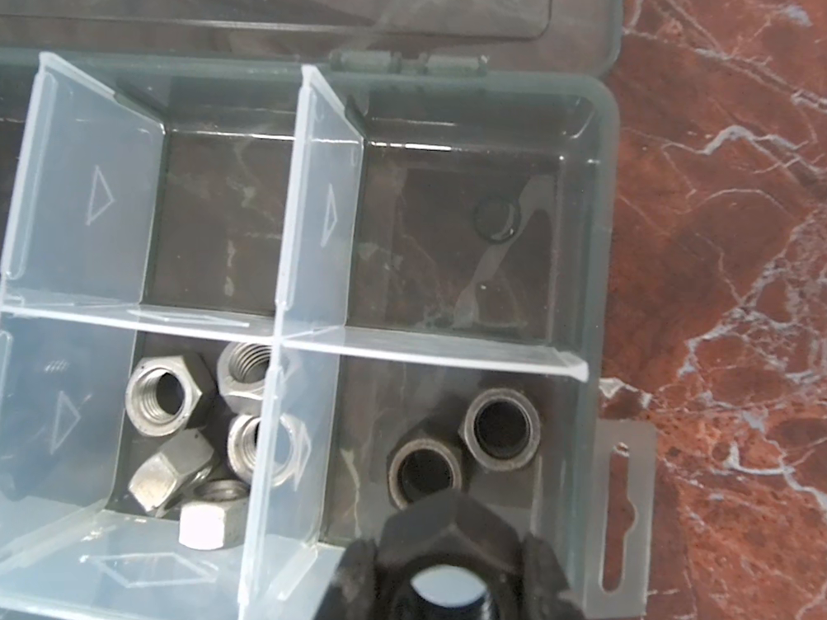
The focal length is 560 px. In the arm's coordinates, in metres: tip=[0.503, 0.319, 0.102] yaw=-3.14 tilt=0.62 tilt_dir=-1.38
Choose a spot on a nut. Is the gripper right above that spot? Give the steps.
Nut: at (444, 541)
Going straight down, the gripper lands at: (433, 566)
Error right in the picture ≈ 0.003 m
Error up in the picture ≈ 0.008 m
Picture right, in the arm's axes = (cos(yaw), sin(yaw)) = (cos(-3.14), sin(-3.14)) = (-1.000, -0.002)
Picture up, in the arm's axes = (-sin(yaw), cos(yaw)) = (0.002, -1.000)
Move = error right * picture right + error up * picture up = 0.003 * (-1.000, -0.002) + 0.008 * (0.002, -1.000) = (-0.003, -0.008) m
New position = tip + move = (0.503, 0.319) + (-0.003, -0.008) = (0.500, 0.311) m
Distance to move = sqrt((-0.003)^2 + (-0.008)^2) = 0.009 m
Lined up (within 0.02 m)? 0.009 < 0.02, so yes
